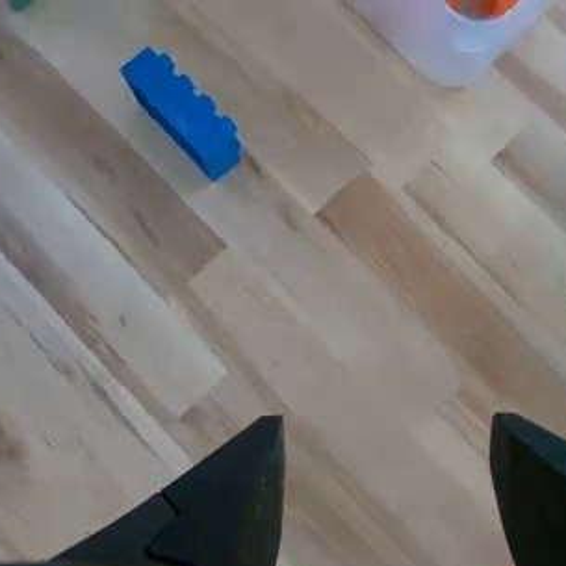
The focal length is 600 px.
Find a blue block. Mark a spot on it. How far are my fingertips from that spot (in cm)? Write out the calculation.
Where the fingertips would meet: at (397, 438), depth: about 10.9 cm
Blue block: at (180, 108), depth: about 29.6 cm
Forward = object depth - fingertip depth = 29.6 - 10.9 = 18.7 cm
Right of the fingertips: about -8.9 cm
Down from the fingertips: about -13.1 cm
Total distance = sqrt(forward^2 + right^2 + down^2) = sqrt(18.7^2 + (-8.9)^2 + (-13.1)^2) = 24.5 cm
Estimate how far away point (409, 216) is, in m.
0.320
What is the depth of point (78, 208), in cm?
31.7
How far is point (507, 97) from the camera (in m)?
0.333
